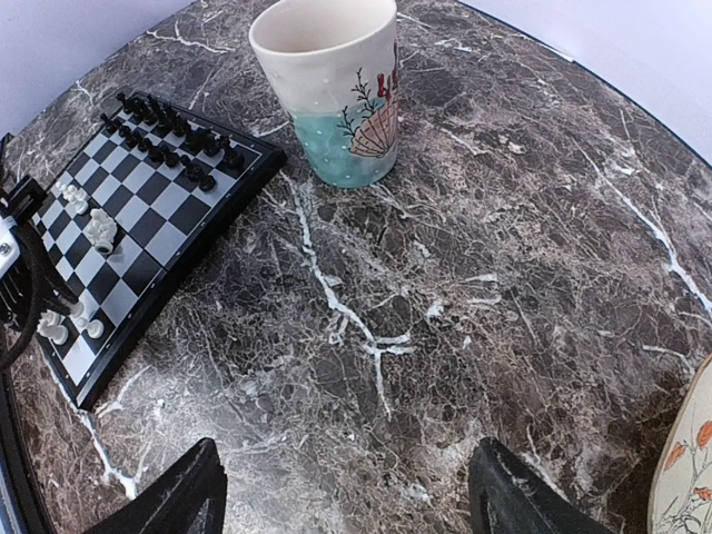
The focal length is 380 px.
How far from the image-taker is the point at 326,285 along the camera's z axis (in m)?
0.273

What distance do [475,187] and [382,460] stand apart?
21.3cm

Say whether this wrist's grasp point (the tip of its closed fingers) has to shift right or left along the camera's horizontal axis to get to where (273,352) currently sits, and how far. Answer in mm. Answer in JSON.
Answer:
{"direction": "left", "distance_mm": 51}

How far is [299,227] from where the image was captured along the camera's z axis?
0.299 meters

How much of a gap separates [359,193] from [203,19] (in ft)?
1.593

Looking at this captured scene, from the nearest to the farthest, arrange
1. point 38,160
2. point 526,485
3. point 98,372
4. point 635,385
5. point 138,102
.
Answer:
point 526,485
point 635,385
point 98,372
point 138,102
point 38,160

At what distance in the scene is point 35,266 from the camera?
0.150 meters

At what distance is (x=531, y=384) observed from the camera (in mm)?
219

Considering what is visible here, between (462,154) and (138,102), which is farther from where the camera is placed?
(138,102)

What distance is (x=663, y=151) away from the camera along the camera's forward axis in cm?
27.3

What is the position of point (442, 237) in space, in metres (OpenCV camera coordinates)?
(0.071, -0.022, 0.275)

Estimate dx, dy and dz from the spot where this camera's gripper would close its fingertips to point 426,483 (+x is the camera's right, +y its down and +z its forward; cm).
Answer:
(4.9, 8.0, 11.2)

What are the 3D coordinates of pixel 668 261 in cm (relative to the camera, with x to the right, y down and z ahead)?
(26.0, -0.5, 23.1)

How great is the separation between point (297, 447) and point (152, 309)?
0.517ft

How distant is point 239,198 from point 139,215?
0.339ft

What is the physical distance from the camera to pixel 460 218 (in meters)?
0.279

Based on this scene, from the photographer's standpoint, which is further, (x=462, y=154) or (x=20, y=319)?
(x=462, y=154)

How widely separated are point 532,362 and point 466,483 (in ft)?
0.291

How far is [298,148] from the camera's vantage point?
1.104 ft

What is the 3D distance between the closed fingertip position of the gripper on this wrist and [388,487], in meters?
0.144

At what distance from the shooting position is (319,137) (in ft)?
0.812

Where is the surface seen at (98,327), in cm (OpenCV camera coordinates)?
(-20.4, 4.9, 26.7)

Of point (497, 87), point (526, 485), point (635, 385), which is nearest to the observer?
point (526, 485)

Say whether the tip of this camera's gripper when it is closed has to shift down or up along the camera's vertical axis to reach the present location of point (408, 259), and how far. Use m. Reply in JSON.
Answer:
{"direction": "up", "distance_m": 0.058}

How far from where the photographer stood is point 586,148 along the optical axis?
28.8cm

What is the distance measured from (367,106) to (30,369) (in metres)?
0.395
